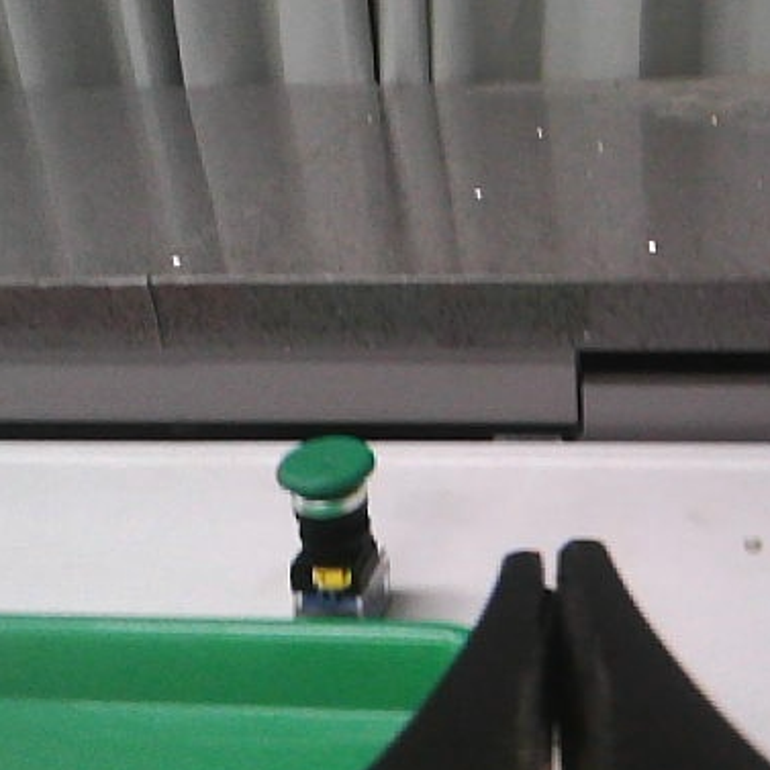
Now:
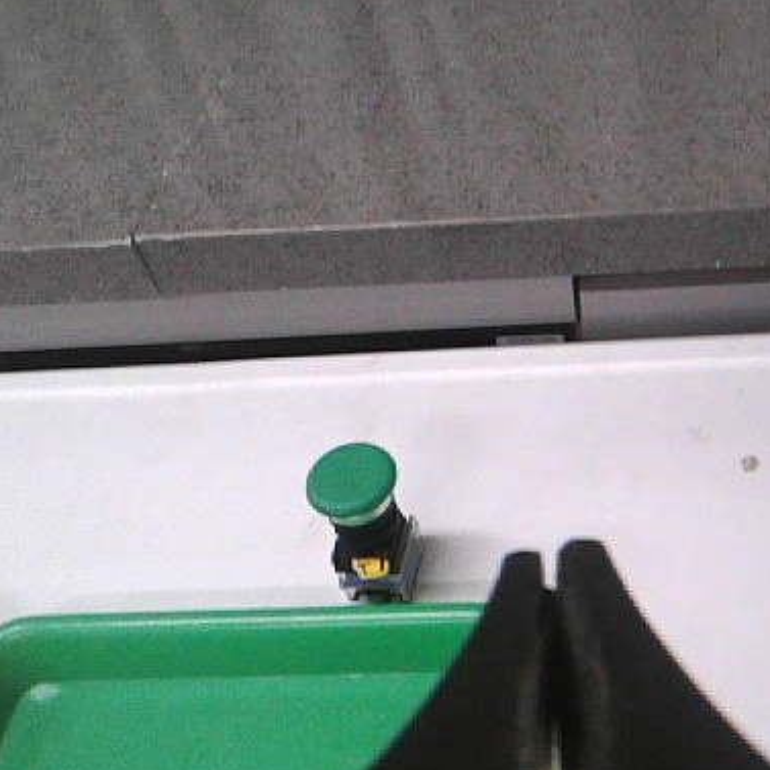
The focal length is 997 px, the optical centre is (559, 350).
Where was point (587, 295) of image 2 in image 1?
[590, 391]
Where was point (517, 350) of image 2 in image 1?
[514, 444]
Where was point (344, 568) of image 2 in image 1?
[302, 585]
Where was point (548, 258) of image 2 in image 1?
[553, 326]
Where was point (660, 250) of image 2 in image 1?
[665, 325]
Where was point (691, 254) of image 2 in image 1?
[696, 332]
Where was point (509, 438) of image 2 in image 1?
[498, 511]
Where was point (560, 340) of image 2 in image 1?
[559, 438]
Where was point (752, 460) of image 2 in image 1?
[756, 543]
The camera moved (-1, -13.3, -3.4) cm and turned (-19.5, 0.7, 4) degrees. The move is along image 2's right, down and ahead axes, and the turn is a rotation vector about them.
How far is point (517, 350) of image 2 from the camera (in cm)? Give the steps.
In image 1: (514, 444)
Lens distortion: small
Without the rotation = (514, 444) rotated by (19.5, -0.7, -4) degrees = (495, 103)
Disparity in y = 103 - 350 = -247 px
Pixels from centre = 103 - 350 = -247 px
Depth = (focal length * move down - pixels from centre * move ahead) / disparity = (997 * (-13.3) - (-247) * (-3.4)) / (-247) = (-13260.1 - 839.8) / (-247) = -14099.9 / (-247) = 57.1 cm
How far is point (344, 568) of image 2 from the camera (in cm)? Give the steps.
In image 1: (302, 585)
Lens distortion: small
Without the rotation = (302, 585) rotated by (19.5, -0.7, -4) degrees = (300, 259)
Disparity in y = 259 - 568 = -309 px
Pixels from centre = 259 - 350 = -91 px
Depth = (focal length * move down - pixels from centre * move ahead) / disparity = (997 * (-13.3) - (-91) * (-3.4)) / (-309) = (-13260.1 - 309.4) / (-309) = -13569.5 / (-309) = 43.9 cm
